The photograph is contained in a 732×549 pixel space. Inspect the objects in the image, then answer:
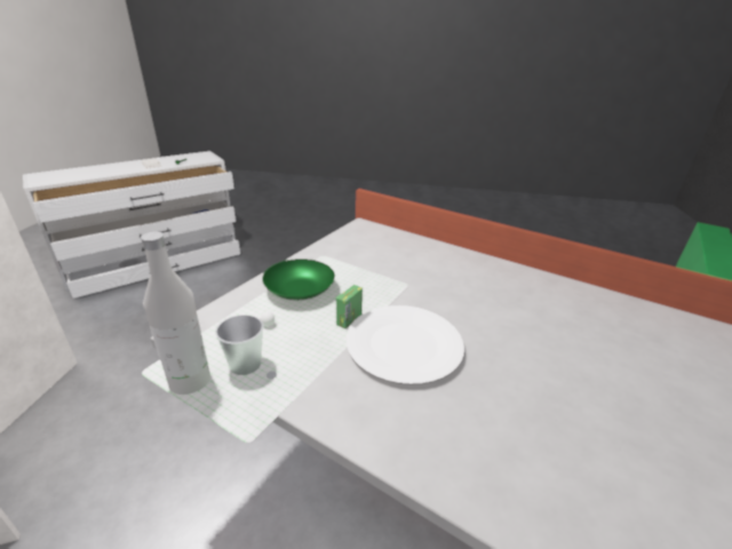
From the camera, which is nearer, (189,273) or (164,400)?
(164,400)

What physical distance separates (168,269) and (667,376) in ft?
3.16

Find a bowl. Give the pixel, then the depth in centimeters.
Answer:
[299,278], 108.5 centimeters

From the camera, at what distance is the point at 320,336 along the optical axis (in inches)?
35.01

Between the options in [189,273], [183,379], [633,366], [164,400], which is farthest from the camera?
[189,273]

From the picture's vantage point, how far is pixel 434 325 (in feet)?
3.02

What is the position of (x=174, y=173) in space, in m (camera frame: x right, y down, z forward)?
(-1.037, -0.548, 2.194)

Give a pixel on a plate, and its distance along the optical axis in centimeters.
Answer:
(405, 343), 87.3 centimeters

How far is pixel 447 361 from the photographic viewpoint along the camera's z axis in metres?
0.82

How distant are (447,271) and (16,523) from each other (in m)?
1.38

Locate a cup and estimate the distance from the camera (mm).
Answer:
(241, 352), 744 mm

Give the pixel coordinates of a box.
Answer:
[349, 305]

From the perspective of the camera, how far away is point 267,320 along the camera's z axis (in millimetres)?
894

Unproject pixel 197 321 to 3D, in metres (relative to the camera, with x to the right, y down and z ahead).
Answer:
(-0.292, 0.082, 0.702)

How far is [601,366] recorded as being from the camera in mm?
839

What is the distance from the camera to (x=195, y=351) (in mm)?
709

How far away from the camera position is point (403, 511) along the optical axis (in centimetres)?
117.7

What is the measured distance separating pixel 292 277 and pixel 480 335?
505mm

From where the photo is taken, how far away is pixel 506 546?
21.16 inches

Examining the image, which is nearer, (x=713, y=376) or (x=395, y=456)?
(x=395, y=456)

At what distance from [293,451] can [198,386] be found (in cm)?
70.5
